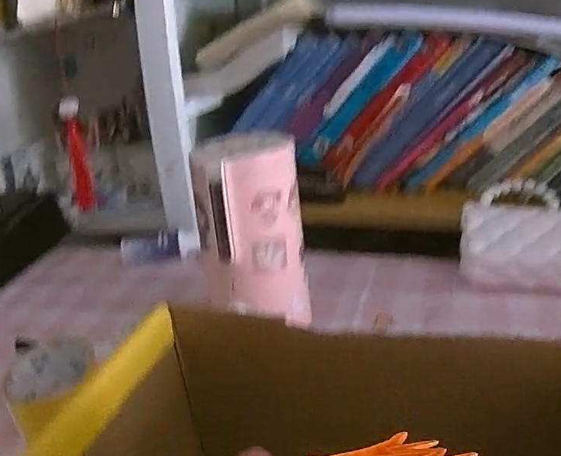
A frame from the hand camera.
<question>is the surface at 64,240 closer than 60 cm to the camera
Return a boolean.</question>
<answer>False</answer>
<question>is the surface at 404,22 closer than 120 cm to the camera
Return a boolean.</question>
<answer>True</answer>
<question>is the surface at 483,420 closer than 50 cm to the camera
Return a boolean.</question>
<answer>True</answer>
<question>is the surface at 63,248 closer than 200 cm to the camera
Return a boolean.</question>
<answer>True</answer>
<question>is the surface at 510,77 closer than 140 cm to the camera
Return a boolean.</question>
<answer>True</answer>
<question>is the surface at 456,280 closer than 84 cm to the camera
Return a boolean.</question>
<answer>True</answer>
